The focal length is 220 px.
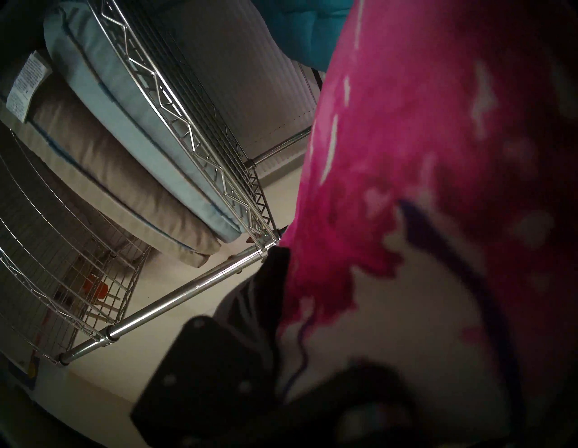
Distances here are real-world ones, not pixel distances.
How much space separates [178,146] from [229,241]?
0.196 m

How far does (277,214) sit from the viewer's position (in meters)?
0.885

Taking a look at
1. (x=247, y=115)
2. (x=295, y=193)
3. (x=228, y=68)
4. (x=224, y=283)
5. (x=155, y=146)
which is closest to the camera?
(x=155, y=146)

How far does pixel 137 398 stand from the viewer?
4.581 feet

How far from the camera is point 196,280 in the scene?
34.5 centimetres

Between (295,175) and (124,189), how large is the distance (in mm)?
621

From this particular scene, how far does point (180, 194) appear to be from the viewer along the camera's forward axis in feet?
1.072

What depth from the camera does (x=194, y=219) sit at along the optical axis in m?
0.354

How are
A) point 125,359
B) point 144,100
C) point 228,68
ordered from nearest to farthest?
1. point 144,100
2. point 228,68
3. point 125,359

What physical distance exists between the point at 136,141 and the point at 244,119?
0.493m

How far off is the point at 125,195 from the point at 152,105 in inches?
5.74

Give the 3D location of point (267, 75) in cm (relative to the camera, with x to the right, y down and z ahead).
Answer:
(-6.2, -46.0, 64.6)

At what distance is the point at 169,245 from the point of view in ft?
1.163

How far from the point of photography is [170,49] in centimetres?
48.0

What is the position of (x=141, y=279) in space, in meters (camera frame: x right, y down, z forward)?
(-0.635, 0.249, 0.891)

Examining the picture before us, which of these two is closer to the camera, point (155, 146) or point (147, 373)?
point (155, 146)

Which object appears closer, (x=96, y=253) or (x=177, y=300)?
(x=177, y=300)

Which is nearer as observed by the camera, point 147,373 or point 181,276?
point 181,276

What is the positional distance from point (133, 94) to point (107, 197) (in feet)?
0.473

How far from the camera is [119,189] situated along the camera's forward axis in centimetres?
27.6

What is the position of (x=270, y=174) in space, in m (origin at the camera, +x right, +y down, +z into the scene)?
(-0.063, -0.179, 0.809)

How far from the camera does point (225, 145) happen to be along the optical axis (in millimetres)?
521

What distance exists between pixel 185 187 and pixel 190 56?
51.3cm
